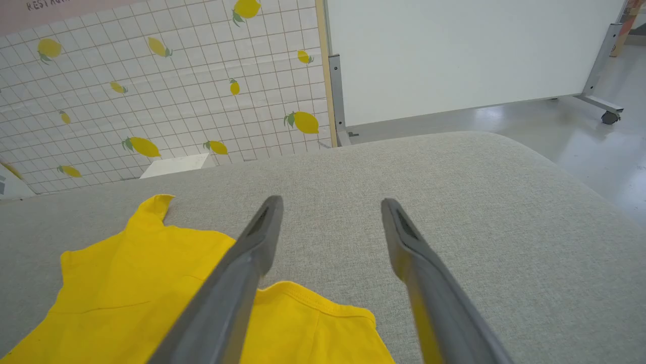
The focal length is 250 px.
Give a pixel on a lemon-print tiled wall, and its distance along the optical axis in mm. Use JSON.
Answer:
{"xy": [151, 91], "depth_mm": 753}

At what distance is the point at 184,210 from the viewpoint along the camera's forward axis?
310 millimetres

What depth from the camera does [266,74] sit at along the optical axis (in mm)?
747

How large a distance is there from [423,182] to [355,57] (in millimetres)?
741

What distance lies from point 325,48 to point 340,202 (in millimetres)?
592

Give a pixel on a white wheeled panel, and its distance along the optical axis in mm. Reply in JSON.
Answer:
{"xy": [469, 55], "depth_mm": 915}

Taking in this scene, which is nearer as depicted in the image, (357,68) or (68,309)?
(68,309)

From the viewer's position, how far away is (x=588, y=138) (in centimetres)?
87.2

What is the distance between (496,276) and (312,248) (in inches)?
6.37

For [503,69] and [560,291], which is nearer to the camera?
[560,291]

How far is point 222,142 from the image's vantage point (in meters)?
0.876

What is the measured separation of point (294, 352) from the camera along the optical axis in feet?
0.554

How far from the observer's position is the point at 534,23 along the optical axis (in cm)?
85.9

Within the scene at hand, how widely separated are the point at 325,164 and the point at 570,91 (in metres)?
1.300

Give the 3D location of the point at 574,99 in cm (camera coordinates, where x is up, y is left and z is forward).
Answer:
(36.9, -115.0, 108.8)

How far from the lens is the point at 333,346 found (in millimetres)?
170

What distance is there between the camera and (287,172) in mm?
355

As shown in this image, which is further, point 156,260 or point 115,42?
point 115,42

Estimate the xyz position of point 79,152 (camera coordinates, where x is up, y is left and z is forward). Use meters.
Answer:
(0.099, 0.870, 0.854)
